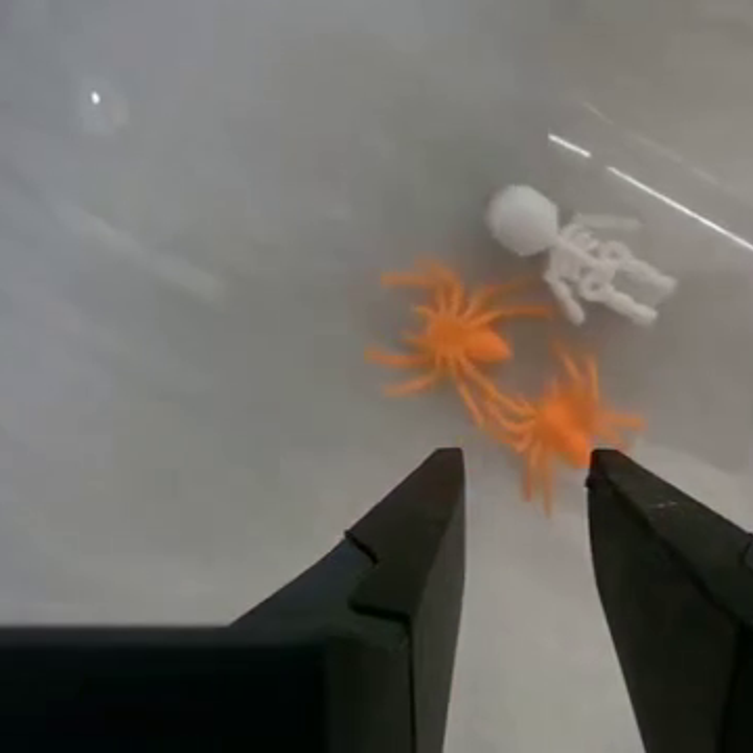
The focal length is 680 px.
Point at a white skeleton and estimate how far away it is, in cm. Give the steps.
Position in the image: (586, 262)
Opposite edges: (524, 186), (650, 323)
Size in the image = √((650 - 524)² + (323 - 186)²) = 186 px
True size ≈ 3.4 cm
Depth = focal length · true size / size in the image = 680 · 3.4 / 186 = 12.4 cm
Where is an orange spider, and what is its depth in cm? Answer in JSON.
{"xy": [461, 341], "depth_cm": 12.8}
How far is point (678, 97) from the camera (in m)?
0.120
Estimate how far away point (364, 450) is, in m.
0.135
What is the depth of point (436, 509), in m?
0.082
